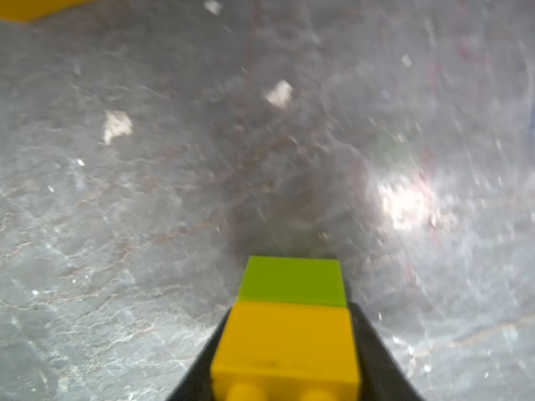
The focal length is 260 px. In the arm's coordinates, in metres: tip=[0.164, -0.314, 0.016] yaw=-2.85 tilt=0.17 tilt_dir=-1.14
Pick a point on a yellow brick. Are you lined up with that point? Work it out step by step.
Yellow brick: at (271, 361)
Where the gripper would land: (293, 312)
Gap right in the image: about -0.004 m
Gap up in the image: about 0.020 m (measured in the arm's xy plane; from this camera angle, the point appears below the landing spot)
Image right, in the arm's axes = (cos(yaw), sin(yaw)) = (cos(-2.85), sin(-2.85)) = (-0.958, -0.287)
Image up, in the arm's axes = (-sin(yaw), cos(yaw)) = (0.287, -0.958)
Move = gap right * image right + gap up * image up = -0.004 * (-0.958, -0.287) + 0.020 * (0.287, -0.958) = (0.010, -0.018) m
Goal = tip + move = (0.164, -0.314) + (0.010, -0.018) = (0.174, -0.332) m
Distance to move = sqrt(0.010^2 + (-0.018)^2) = 0.021 m
Lined up (within 0.02 m)? 0.021 >= 0.02, so no
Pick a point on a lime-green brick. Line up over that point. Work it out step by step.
Lime-green brick: at (305, 281)
Where the gripper would land: (293, 312)
Gap right in the image: about 0.005 m
Gap up in the image: about 0.023 m
Image right, in the arm's axes = (cos(yaw), sin(yaw)) = (cos(-2.85), sin(-2.85)) = (-0.958, -0.287)
Image up, in the arm's axes = (-sin(yaw), cos(yaw)) = (0.287, -0.958)
Move = gap right * image right + gap up * image up = 0.005 * (-0.958, -0.287) + 0.023 * (0.287, -0.958) = (0.002, -0.023) m
Goal = tip + move = (0.164, -0.314) + (0.002, -0.023) = (0.166, -0.337) m
Distance to move = sqrt(0.002^2 + (-0.023)^2) = 0.023 m
Lined up before the move (within 0.02 m)? 0.023 >= 0.02, so no
